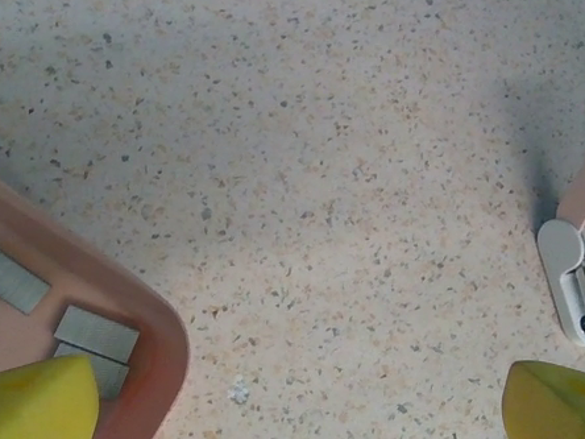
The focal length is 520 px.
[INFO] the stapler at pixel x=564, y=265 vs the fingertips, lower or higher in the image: higher
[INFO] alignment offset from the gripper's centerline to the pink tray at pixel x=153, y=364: left 5 cm and down 6 cm
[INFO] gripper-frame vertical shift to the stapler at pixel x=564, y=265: down 7 cm
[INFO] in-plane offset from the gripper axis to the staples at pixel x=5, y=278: left 10 cm and down 3 cm
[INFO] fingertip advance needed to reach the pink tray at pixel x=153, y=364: 7 cm
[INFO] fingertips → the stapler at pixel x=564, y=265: 21 cm
